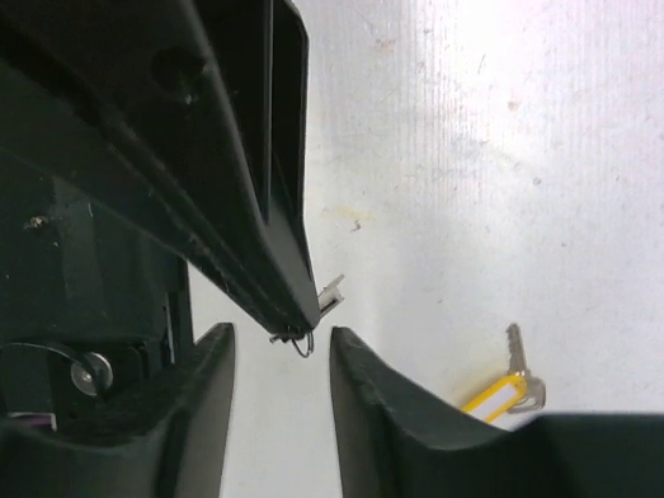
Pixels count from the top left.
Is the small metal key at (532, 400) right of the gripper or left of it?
right
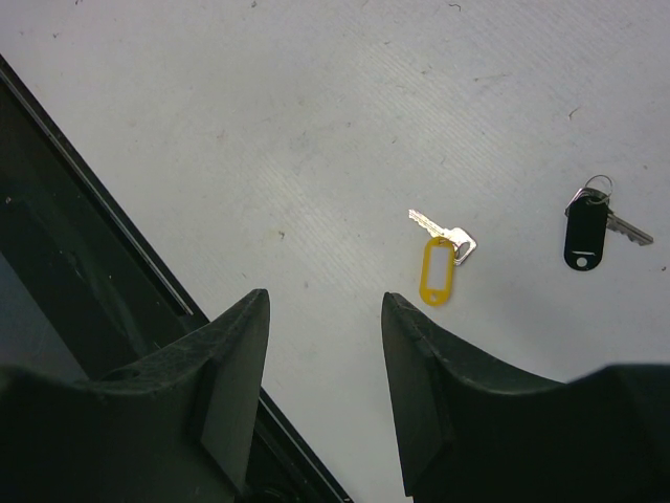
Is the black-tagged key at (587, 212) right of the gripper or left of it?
right
